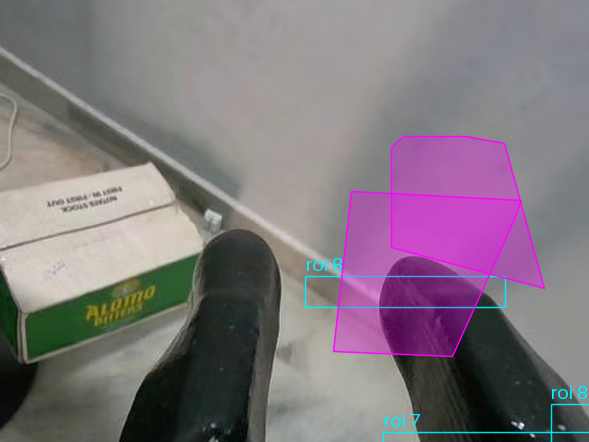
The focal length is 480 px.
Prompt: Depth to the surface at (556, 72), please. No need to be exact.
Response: Looks like 546 millimeters.

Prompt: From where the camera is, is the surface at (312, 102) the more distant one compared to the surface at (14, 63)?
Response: no

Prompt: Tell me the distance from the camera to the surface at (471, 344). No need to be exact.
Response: Somewhere near 64 millimeters.

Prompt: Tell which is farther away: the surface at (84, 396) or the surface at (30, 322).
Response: The surface at (84, 396) is the more distant one.

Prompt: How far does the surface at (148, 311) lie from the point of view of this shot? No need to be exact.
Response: 787 millimeters or so.

